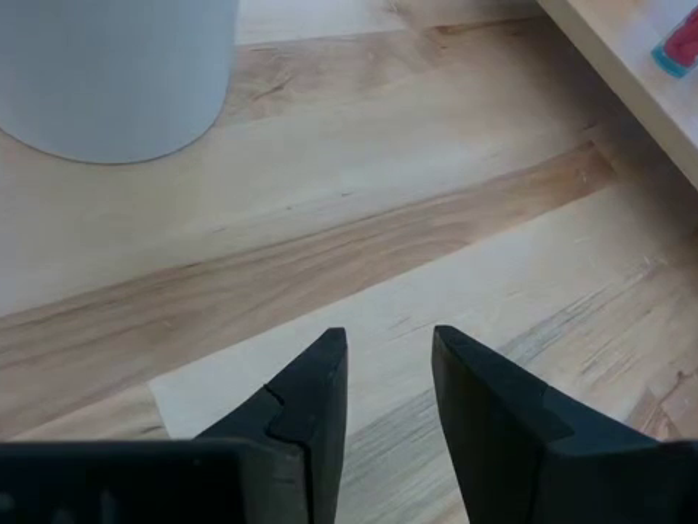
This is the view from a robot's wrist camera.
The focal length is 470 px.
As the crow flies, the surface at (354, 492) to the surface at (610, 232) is 18.0 cm.
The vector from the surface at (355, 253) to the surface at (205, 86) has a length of 8.0 cm.
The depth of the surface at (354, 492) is 14.4 cm.
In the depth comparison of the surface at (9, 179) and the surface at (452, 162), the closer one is the surface at (9, 179).
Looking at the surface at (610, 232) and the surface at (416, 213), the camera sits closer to the surface at (416, 213).
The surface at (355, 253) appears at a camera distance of 18.3 cm.
